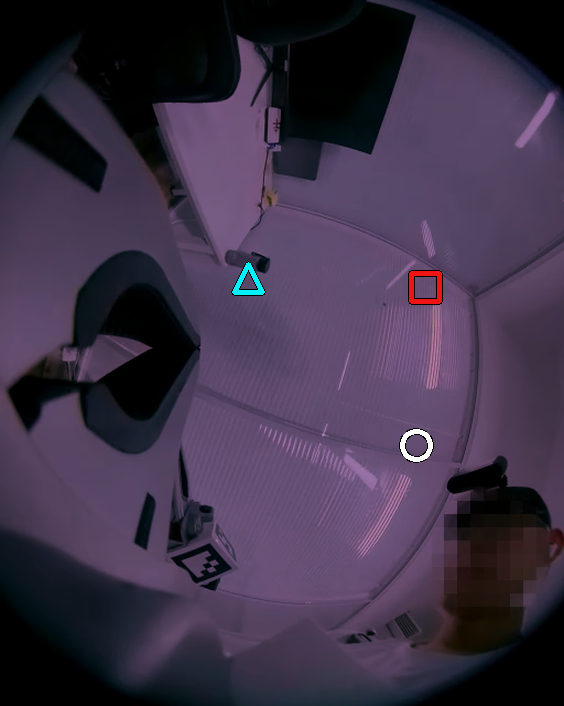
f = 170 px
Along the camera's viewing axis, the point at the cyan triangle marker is 79 cm out.
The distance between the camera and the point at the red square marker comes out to 82 cm.
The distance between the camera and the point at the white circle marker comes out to 65 cm.
